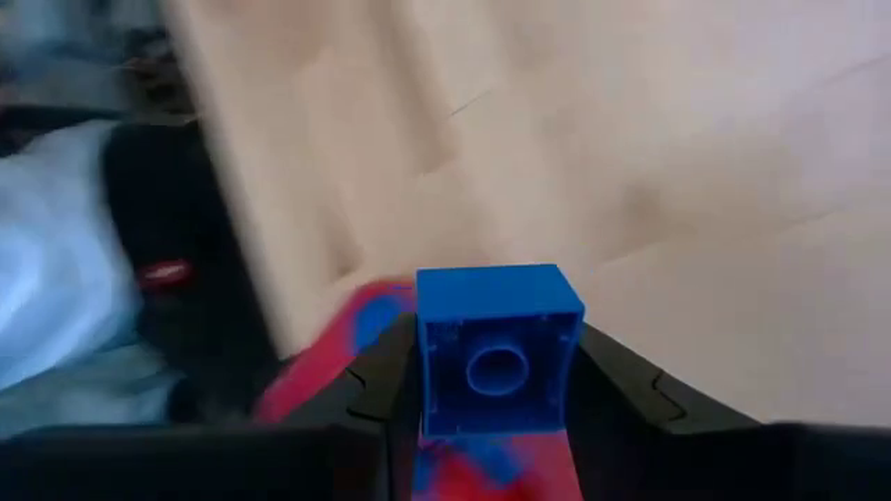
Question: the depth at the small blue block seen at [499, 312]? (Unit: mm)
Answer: 82 mm from the camera.

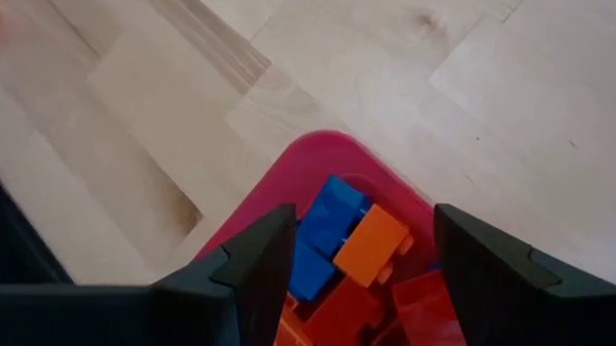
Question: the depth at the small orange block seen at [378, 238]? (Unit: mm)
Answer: 142 mm from the camera.

